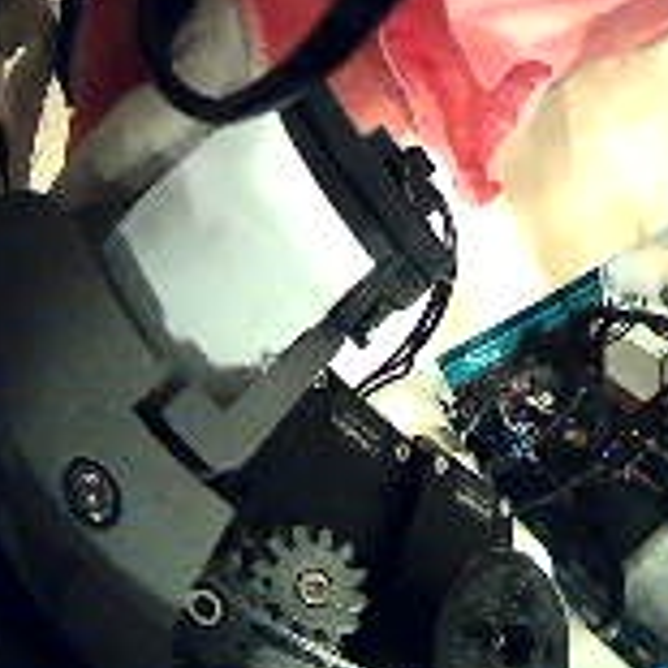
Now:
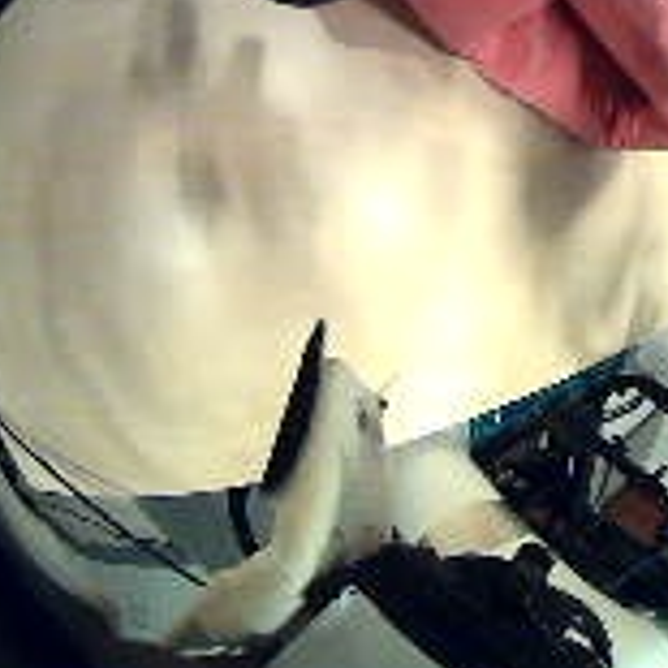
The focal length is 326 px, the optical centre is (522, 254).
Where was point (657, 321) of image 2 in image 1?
[614, 242]
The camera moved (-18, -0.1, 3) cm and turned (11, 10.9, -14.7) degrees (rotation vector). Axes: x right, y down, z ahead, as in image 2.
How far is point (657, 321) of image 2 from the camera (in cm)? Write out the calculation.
In image 1: (614, 242)
Lens distortion: too large to triangulate
Depth ≈ 49.5 cm
